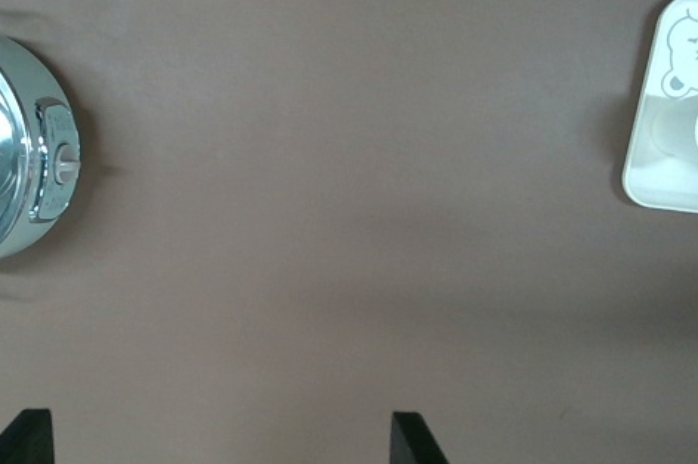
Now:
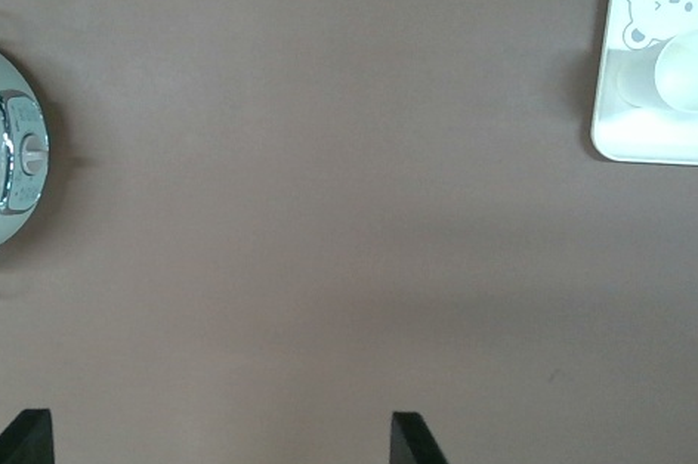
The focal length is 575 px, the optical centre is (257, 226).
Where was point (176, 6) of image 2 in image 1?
[217, 21]
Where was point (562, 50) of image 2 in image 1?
[600, 93]
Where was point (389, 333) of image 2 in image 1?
[406, 360]
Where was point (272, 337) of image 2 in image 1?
[289, 357]
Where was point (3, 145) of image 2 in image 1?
[39, 152]
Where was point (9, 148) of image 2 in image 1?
[44, 157]
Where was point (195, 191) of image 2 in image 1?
[223, 207]
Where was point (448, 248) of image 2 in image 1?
[471, 281]
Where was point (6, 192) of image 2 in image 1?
[38, 201]
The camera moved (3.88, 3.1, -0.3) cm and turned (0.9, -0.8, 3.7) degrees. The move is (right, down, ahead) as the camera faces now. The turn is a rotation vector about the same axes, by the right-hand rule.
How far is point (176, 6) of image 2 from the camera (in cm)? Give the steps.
Match in image 1: (217, 21)
Lens distortion: small
Without the rotation = (217, 21) rotated by (-0.9, 0.8, -3.7) degrees = (212, 34)
Disparity in x = 212 - 176 = 36 px
Pixels from centre = 212 - 257 = -45 px
Depth = (focal length * move right - pixels from centre * move ahead) / disparity = (575 * 3.88 - (-45) * (-0.3)) / 36 = (2231 - 13.5) / 36 = 2217.5 / 36 = 61.6 cm
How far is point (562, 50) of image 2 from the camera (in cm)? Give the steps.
Match in image 1: (600, 93)
Lens distortion: small
Without the rotation = (600, 93) rotated by (-0.9, 0.8, -3.7) degrees = (601, 79)
Disparity in x = 601 - 562 = 39 px
Pixels from centre = 601 - 257 = 344 px
Depth = (focal length * move right - pixels from centre * move ahead) / disparity = (575 * 3.88 - 344 * (-0.3)) / 39 = (2231 - (-103.2)) / 39 = 2334.2 / 39 = 59.9 cm
